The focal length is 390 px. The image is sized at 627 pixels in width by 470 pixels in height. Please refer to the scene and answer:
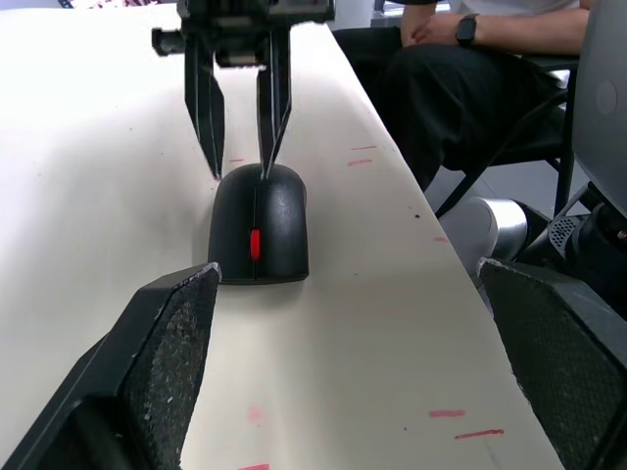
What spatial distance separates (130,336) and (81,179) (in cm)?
29.6

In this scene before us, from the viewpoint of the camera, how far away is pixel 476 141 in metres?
0.839

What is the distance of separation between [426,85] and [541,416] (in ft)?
2.641

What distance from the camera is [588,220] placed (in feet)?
1.075

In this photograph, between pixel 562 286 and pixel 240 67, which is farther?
pixel 240 67

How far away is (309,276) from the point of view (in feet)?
0.758

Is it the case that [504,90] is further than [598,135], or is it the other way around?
[504,90]

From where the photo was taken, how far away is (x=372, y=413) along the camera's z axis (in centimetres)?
17.4

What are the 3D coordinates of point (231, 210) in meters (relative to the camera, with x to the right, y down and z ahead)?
(-0.048, -0.015, 0.230)

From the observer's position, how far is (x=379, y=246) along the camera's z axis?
0.806ft

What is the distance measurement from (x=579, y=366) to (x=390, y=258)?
0.173m

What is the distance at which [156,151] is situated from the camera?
331 mm

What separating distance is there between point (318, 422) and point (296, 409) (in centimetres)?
1.2

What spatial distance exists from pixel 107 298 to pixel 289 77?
162mm

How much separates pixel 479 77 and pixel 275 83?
29.55 inches

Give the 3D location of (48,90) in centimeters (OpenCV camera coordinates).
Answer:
(-29.7, -16.3, 43.0)

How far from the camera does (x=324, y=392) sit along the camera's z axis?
182 millimetres

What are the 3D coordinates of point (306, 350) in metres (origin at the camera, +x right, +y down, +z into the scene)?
(-0.003, 0.059, 0.198)

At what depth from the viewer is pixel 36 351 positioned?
0.203 m

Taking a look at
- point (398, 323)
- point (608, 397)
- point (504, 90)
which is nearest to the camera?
point (608, 397)

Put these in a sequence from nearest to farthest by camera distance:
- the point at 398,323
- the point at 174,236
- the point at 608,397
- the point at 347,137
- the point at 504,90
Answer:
the point at 608,397 → the point at 398,323 → the point at 174,236 → the point at 347,137 → the point at 504,90

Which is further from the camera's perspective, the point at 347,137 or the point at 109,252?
the point at 347,137

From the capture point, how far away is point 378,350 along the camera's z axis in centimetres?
19.6
